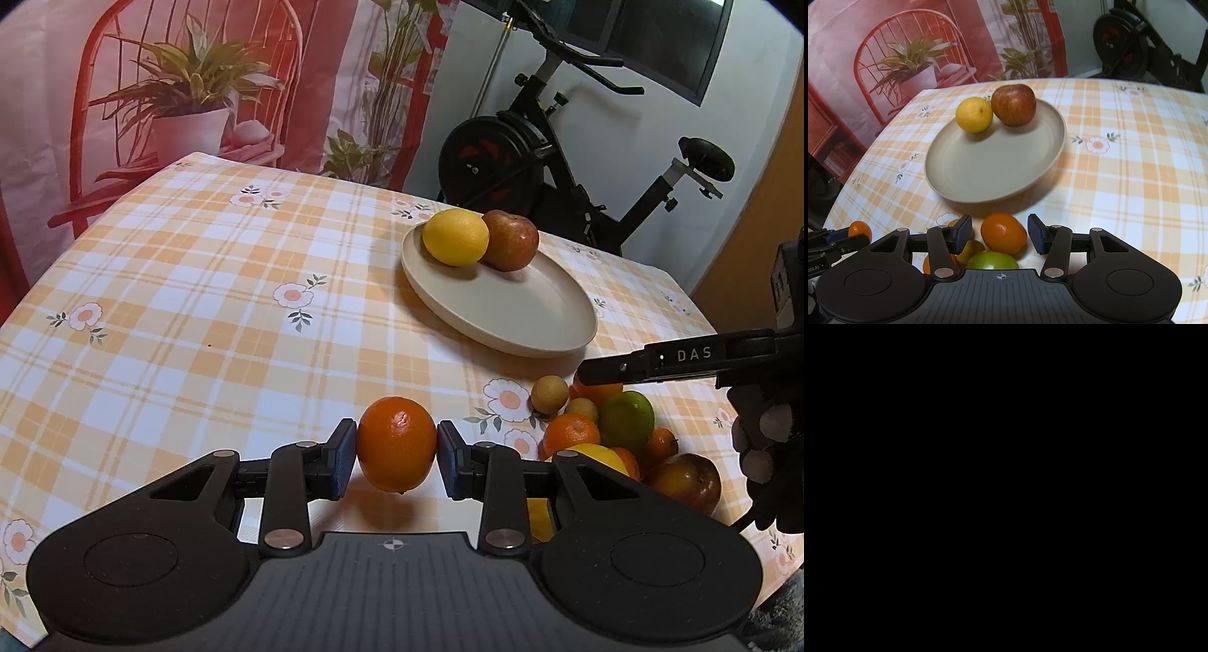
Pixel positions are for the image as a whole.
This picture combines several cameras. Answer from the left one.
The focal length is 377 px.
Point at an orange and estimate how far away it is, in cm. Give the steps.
Position in the image: (397, 444)
Edge pixels: (390, 493), (402, 396)
Apparent size = √((402 - 390)² + (493 - 396)²) = 98 px
Actual size ≈ 3.9 cm
Depth = focal length · actual size / apparent size = 377 · 3.9 / 98 = 15.0 cm
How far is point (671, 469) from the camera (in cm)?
18.1
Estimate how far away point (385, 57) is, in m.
0.685
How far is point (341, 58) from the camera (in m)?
0.601
